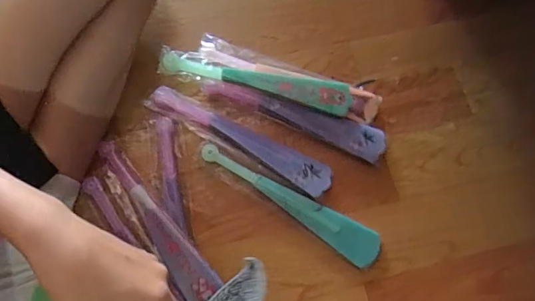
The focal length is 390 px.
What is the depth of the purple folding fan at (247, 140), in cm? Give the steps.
Opposite edges: (150, 96), (330, 187)
Actual span: about 24.6 cm
Span in pixels = sqrt((330 - 150)^2 + (187 - 96)^2) = 202 px
Depth = focal length * actual span / span in pixels = 390 * 24.6 / 202 = 47.5 cm
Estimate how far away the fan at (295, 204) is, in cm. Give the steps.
Opposite edges: (205, 143), (374, 261)
Actual span: about 24.4 cm
Span in pixels = sqrt((374 - 205)^2 + (261 - 143)^2) = 206 px
Depth = focal length * actual span / span in pixels = 390 * 24.4 / 206 = 46.2 cm
